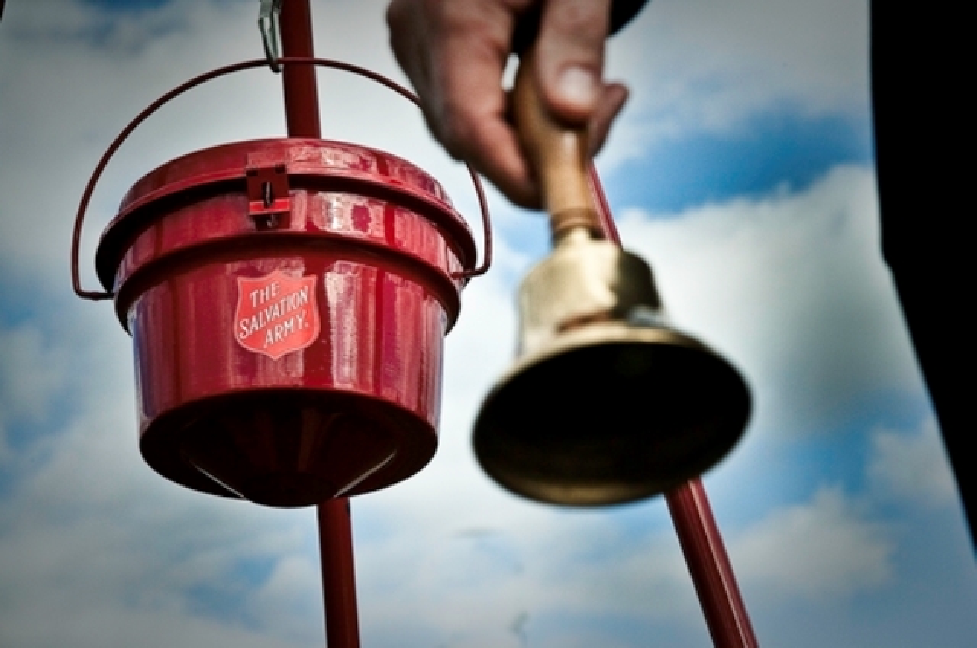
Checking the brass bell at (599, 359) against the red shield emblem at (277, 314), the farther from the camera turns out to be the red shield emblem.
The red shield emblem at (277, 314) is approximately 2.4 inches in width.
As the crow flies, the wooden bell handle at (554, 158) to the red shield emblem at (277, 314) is 29.8 inches.
